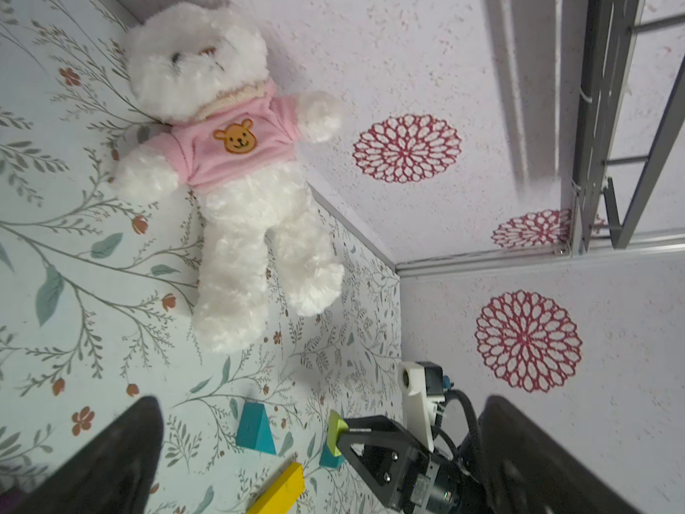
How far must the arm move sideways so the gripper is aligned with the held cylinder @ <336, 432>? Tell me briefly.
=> Close to 1.1 cm to the right.
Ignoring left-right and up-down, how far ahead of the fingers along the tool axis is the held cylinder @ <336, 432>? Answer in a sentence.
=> I'd say 18.0 cm.
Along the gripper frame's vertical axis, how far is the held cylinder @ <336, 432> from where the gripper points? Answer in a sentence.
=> The gripper should go 28.8 cm down.
